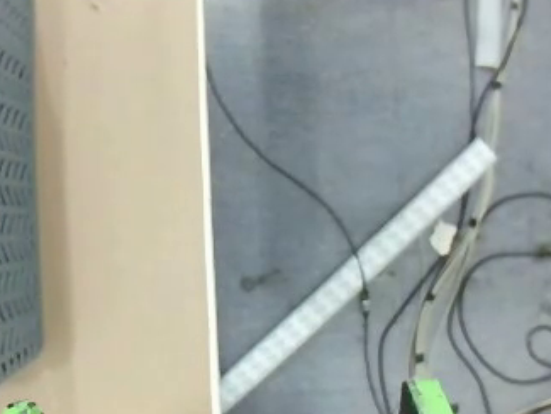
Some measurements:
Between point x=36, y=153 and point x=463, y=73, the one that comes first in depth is point x=36, y=153.
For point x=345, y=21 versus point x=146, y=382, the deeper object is point x=345, y=21.
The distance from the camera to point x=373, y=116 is 1.28 meters.
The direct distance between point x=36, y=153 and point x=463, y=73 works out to 1.08 meters.
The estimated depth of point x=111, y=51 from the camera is 0.43 meters.
